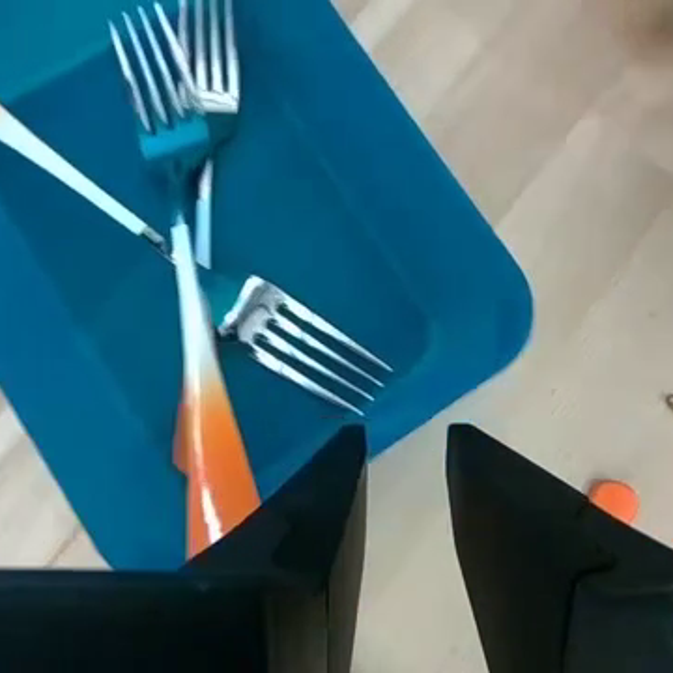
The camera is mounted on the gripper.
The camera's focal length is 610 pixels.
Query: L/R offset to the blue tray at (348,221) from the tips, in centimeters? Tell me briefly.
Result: It comes to 1.0 cm to the left.
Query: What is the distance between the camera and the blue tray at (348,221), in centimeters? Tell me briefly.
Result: About 22.5 cm from the camera.
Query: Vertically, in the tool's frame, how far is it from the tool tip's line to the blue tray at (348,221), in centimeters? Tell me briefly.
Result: Jog 2.1 cm up.
